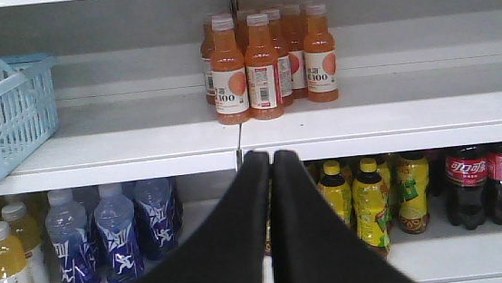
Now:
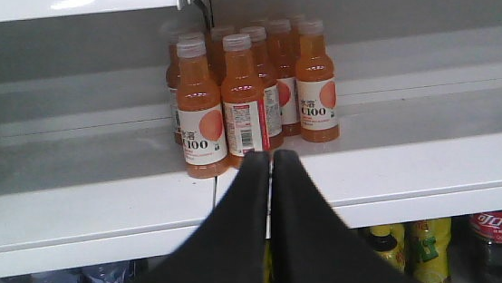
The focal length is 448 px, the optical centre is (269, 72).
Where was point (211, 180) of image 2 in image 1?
[237, 126]
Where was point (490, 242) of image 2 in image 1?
[461, 186]
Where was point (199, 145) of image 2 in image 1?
[228, 98]
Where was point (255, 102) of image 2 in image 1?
[271, 66]
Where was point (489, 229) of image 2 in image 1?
[460, 175]
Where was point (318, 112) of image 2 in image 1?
[321, 77]
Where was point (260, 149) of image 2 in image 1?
[274, 104]
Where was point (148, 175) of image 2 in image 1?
[188, 123]
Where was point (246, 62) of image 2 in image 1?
[265, 35]
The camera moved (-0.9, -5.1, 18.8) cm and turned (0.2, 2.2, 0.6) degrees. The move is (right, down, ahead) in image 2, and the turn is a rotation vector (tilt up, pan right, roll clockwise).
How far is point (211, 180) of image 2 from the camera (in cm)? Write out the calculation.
Same point in image 1: (237, 126)
Lens distortion: small
With the camera's turn undone = (237, 126) rotated by (-0.2, -2.2, -0.6) degrees = (220, 128)
Shift in y = 128 - 180 = -52 px
Pixels from centre = 128 - 72 = 56 px
Depth = (focal length × move down - pixels from centre × move ahead) / shift = (448 × (-5.1) - 56 × 18.8) / (-52) = (-2284.8 - 1052.8) / (-52) = -3337.6 / (-52) = 64.2 cm
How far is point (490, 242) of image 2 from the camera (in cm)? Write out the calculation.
Same point in image 1: (461, 186)
Lens distortion: small
With the camera's turn undone = (461, 186) rotated by (-0.2, -2.2, -0.6) degrees = (442, 184)
Shift in y = 184 - 242 = -58 px
Pixels from centre = 184 - 72 = 112 px
Depth = (focal length × move down - pixels from centre × move ahead) / shift = (448 × (-5.1) - 112 × 18.8) / (-58) = (-2284.8 - 2105.6) / (-58) = -4390.4 / (-58) = 75.7 cm
